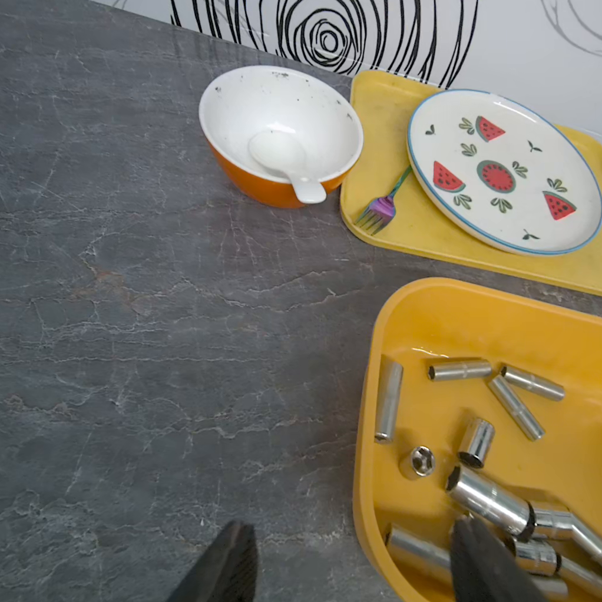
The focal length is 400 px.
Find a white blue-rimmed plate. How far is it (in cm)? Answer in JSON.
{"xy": [507, 179], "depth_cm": 39.4}
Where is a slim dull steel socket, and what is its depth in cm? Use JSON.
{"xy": [519, 412], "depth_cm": 27.2}
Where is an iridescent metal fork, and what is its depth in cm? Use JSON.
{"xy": [377, 213], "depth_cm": 33.2}
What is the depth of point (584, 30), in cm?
41.6
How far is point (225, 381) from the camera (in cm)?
24.6
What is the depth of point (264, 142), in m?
0.33
